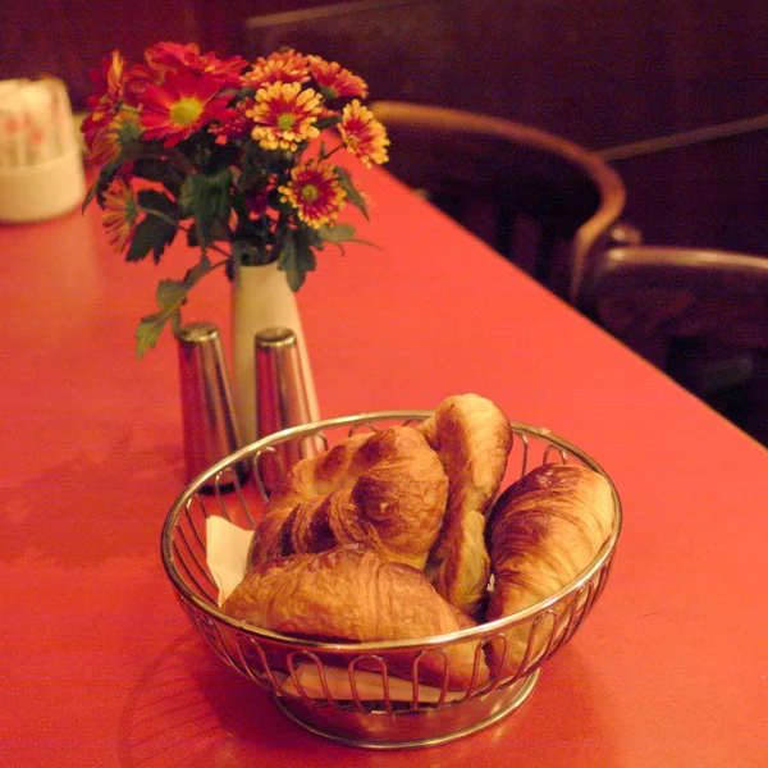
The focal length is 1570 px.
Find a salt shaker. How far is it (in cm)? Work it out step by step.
Pixel: (205, 398)
Endpoints: (200, 323), (209, 466)
Size in pixels = sqrt((209 - 200)^2 + (466 - 323)^2) = 143 px
Physical size: about 9.0 cm
Distance from the camera = focal length * physical size / size in pixels = 1570 * 9.0 / 143 = 98.8 cm
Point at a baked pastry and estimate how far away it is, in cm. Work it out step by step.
Pixel: (357, 608)
Endpoints: (247, 575), (480, 652)
Size in pixels = sqrt((480 - 247)^2 + (652 - 575)^2) = 245 px
Physical size: about 11.6 cm
Distance from the camera = focal length * physical size / size in pixels = 1570 * 11.6 / 245 = 74.3 cm
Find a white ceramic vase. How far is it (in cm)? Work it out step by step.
Pixel: (250, 320)
Endpoints: (251, 442), (263, 265)
Size in pixels = sqrt((263 - 251)^2 + (442 - 265)^2) = 177 px
Physical size: about 11.4 cm
Distance from the camera = focal length * physical size / size in pixels = 1570 * 11.4 / 177 = 101.1 cm
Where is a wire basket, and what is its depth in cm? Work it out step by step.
Pixel: (388, 668)
Endpoints: (165, 557), (553, 653)
Size in pixels = sqrt((553 - 165)^2 + (653 - 557)^2) = 400 px
Physical size: about 19.7 cm
Distance from the camera = focal length * physical size / size in pixels = 1570 * 19.7 / 400 = 77.3 cm
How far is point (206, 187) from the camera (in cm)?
93.2
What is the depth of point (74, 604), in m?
0.909
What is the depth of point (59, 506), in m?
1.006
